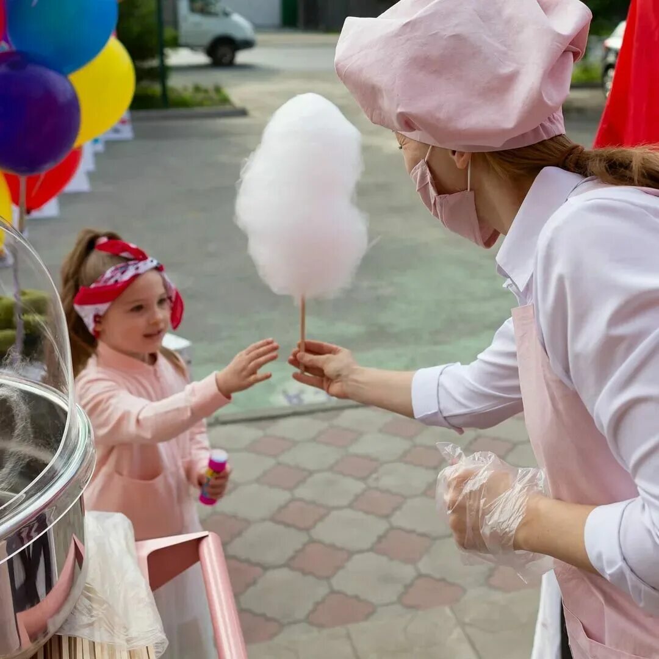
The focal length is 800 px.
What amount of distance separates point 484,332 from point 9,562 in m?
4.25

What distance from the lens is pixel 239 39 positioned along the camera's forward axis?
1970 centimetres

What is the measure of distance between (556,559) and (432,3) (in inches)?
35.6

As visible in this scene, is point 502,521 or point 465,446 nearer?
point 502,521

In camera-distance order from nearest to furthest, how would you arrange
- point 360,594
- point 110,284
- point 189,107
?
point 110,284, point 360,594, point 189,107

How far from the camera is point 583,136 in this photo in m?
10.5

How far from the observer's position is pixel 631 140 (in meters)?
1.86

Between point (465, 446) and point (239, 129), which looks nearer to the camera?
point (465, 446)

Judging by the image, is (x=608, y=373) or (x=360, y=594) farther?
(x=360, y=594)

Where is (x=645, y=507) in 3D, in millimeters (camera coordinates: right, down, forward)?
(411, 231, 1046)

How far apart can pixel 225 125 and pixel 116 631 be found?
37.5ft

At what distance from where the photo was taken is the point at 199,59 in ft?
70.0

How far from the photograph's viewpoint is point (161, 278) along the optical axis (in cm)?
224

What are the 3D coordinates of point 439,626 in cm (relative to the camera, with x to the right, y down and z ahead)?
(36, 97, 263)

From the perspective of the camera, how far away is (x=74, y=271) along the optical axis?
7.36 feet

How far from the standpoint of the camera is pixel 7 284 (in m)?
1.50

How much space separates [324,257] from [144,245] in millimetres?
5027

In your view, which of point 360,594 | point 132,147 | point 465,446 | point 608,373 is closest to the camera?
point 608,373

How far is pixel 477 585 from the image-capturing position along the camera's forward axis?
2.83 m

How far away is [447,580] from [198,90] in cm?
1270

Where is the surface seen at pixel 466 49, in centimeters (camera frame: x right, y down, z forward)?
(20, -40, 115)

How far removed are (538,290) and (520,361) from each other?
0.20 m

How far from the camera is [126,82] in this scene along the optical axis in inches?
131
